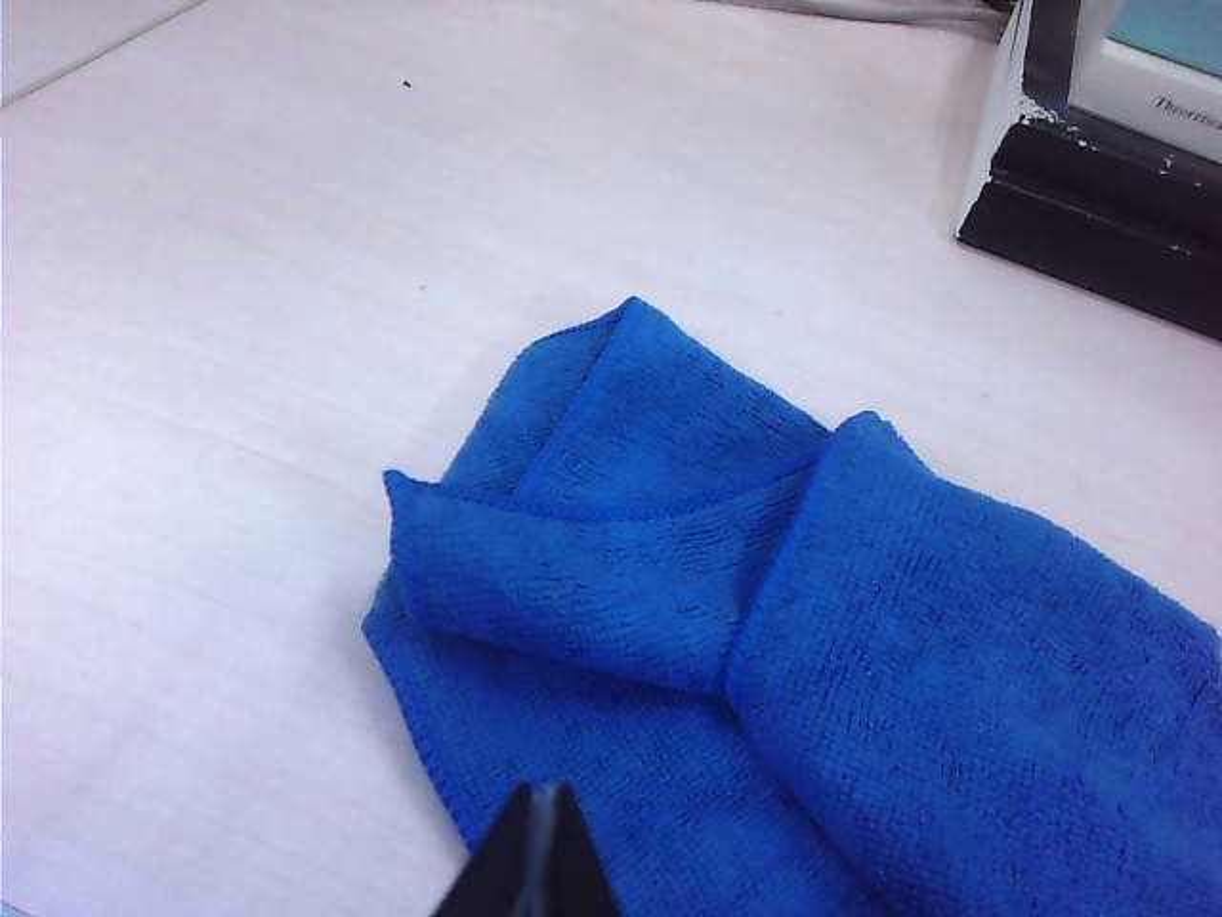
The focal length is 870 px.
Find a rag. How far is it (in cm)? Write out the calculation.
Position in the image: (800, 648)
Edges: (373, 608), (1184, 608)
Size in pixels = 1184 - 373 = 811 px
Real size: about 18.5 cm
Distance from the camera = focal length * real size / size in pixels = 870 * 18.5 / 811 = 19.8 cm
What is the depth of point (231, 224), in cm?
27.5
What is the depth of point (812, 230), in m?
0.331
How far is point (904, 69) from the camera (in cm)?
43.6
